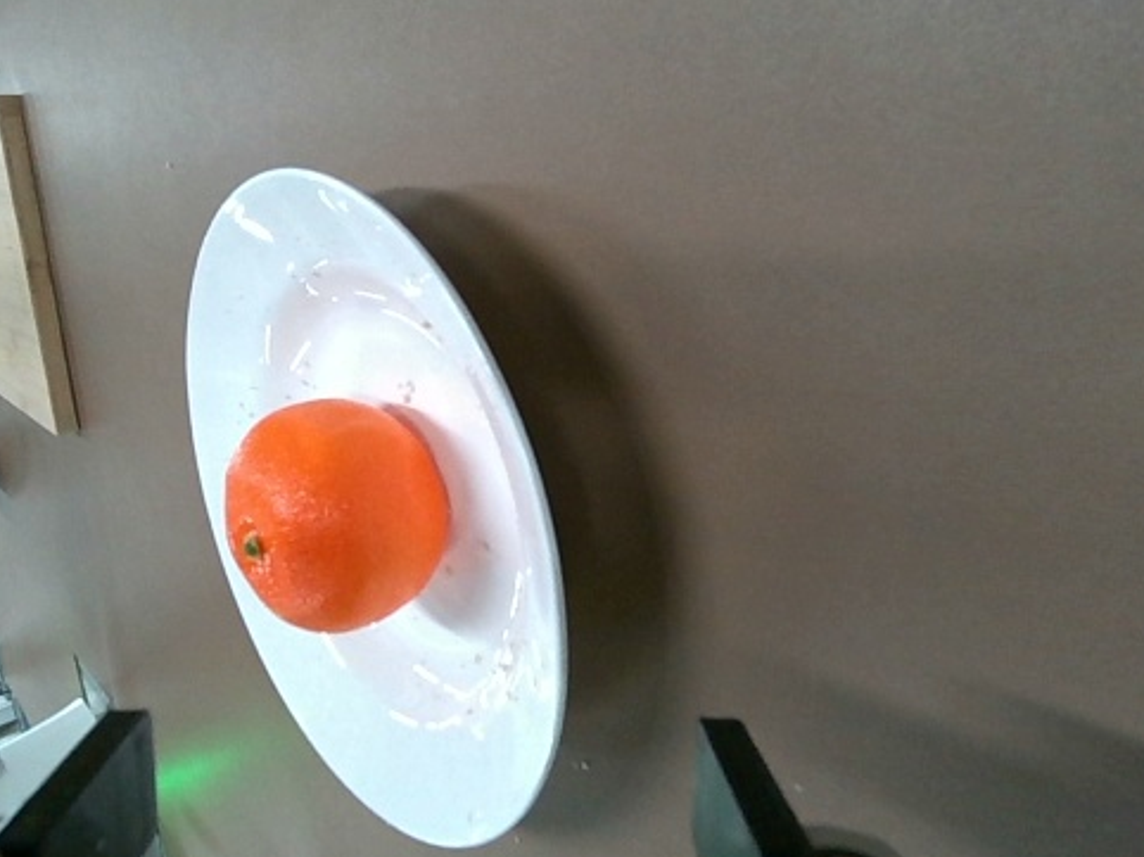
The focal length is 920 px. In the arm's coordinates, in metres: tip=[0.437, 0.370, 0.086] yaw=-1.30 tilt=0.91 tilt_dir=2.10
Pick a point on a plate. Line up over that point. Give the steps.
Plate: pixel (430, 708)
Going straight down, the gripper lands at: (742, 572)
Gap right in the picture ≈ -0.110 m
Gap up in the picture ≈ -0.093 m
Picture right, in the arm's axes = (cos(yaw), sin(yaw)) = (cos(-1.30), sin(-1.30)) = (0.267, -0.964)
Picture up, in the arm's axes = (-sin(yaw), cos(yaw)) = (0.964, 0.267)
Move = gap right × picture right + gap up × picture up = -0.110 × (0.267, -0.964) + (-0.093) × (0.964, 0.267) = (-0.119, 0.081) m
Target = tip + move = (0.437, 0.370) + (-0.119, 0.081) = (0.318, 0.451) m
Length of the move = √((-0.119)² + 0.081²) = 0.144 m
Lined up already (within 0.02 m)? 0.144 ≥ 0.02, so no
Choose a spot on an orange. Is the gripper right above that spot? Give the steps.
Orange: pixel (335, 499)
Going straight down, the gripper lands at: (742, 572)
Gap right in the picture ≈ -0.106 m
Gap up in the picture ≈ -0.003 m
Picture right, in the arm's axes = (cos(yaw), sin(yaw)) = (cos(-1.30), sin(-1.30)) = (0.267, -0.964)
Picture up, in the arm's axes = (-sin(yaw), cos(yaw)) = (0.964, 0.267)
Move = gap right × picture right + gap up × picture up = -0.106 × (0.267, -0.964) + (-0.003) × (0.964, 0.267) = (-0.031, 0.101) m
Target = tip + move = (0.437, 0.370) + (-0.031, 0.101) = (0.406, 0.471) m
Length of the move = √((-0.031)² + 0.101²) = 0.106 m
Lined up (within 0.02 m)? 0.106 ≥ 0.02, so no
